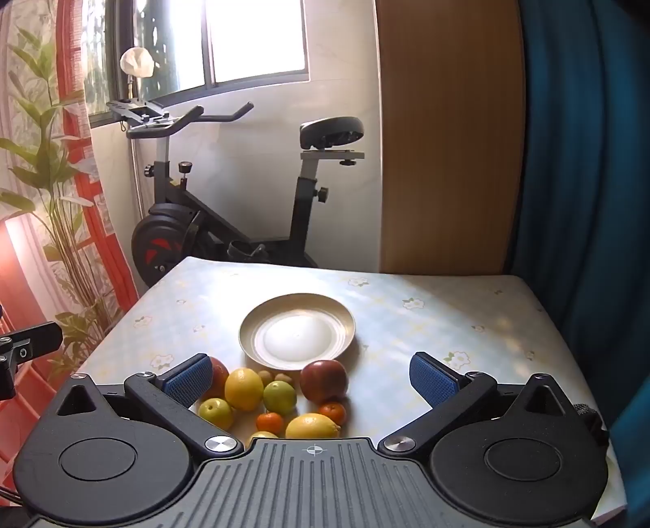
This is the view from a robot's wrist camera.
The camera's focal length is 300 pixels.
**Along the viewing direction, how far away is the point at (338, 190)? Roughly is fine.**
48 inches.

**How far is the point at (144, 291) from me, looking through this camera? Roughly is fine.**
52 inches.

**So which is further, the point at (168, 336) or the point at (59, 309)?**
The point at (59, 309).

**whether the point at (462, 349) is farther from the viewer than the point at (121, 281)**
No.

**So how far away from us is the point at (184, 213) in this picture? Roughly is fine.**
42 inches.

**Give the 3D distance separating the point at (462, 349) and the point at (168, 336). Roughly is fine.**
21 inches.

